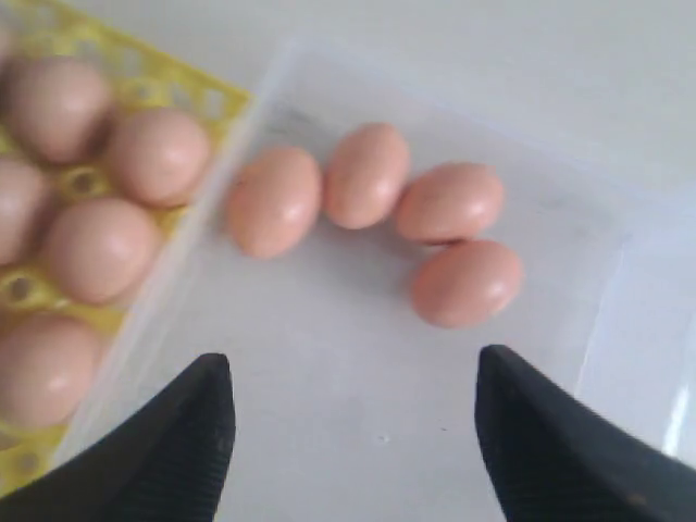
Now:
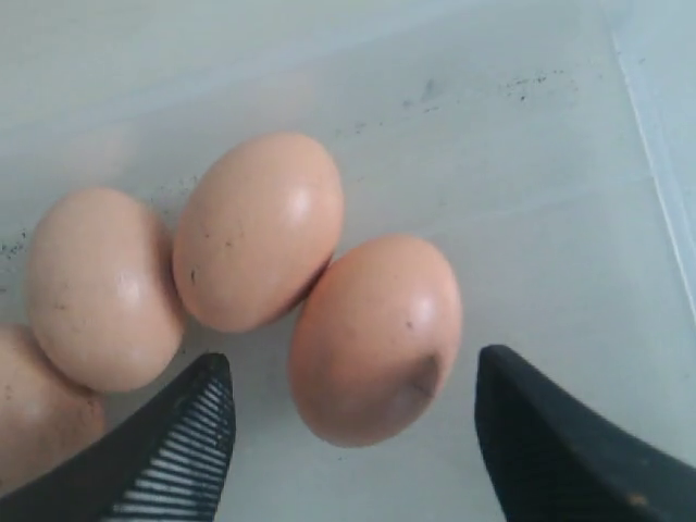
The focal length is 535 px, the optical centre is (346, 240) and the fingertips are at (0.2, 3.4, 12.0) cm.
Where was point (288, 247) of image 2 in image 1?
[457, 220]
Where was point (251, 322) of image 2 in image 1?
[416, 238]
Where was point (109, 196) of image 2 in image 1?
[398, 139]
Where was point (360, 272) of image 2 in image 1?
[486, 251]
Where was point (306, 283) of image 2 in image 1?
[450, 239]
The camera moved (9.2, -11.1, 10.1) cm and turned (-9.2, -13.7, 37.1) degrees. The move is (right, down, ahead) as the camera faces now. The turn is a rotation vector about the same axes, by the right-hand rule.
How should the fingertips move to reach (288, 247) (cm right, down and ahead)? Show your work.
In image 1: (457, 220)
Lens distortion: small
Corrected for the turn = (457, 220) rotated by (9.2, 13.7, -37.1) degrees = (528, 20)
Parallax in x = 528 - 288 = 240 px
Pixels from centre = 528 - 346 = 182 px
Depth = (focal length × move right - pixels from centre × move ahead) / parallax = (535 × 9.2 - 182 × 10.1) / 240 = (4922 - 1838.2) / 240 = 3083.8 / 240 = 12.8 cm
Right of the camera = (x - centre x) × depth / focal length = (288 - 346) × 12.8 / 535 = -1.4 cm
Down from the camera = (y - centre y) × depth / focal length = (247 - 240) × 12.8 / 535 = 0.2 cm
From the fingertips = (right, down, depth) - fingertips = (-1.4, 0.2, 12.8) - (0.2, 3.4, 12.0) = (-1.6, -3.2, 0.8) cm
Is that point where the fingertips would close? no
